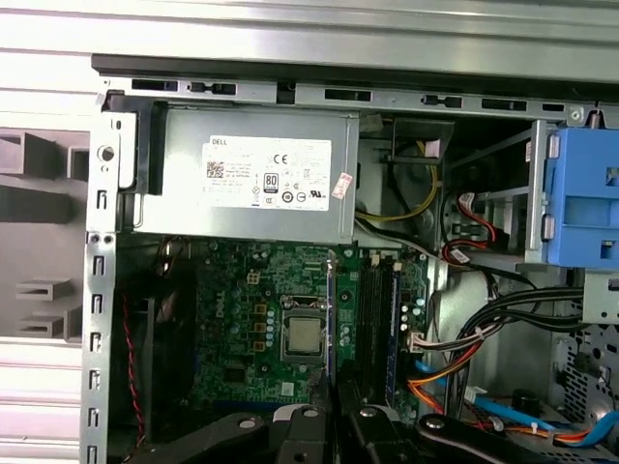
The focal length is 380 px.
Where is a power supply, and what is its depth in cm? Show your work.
Location: (256, 179)
Edge pixels: (163, 167), (351, 178)
Apparent size = √((351 − 163)² + (178 − 167)²) = 188 px
Actual size ≈ 11.4 cm
Depth = focal length × actual size / apparent size = 380 × 11.4 / 188 = 23.0 cm
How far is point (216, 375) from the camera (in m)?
0.377
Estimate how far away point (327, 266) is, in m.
0.376
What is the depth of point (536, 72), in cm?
21.8
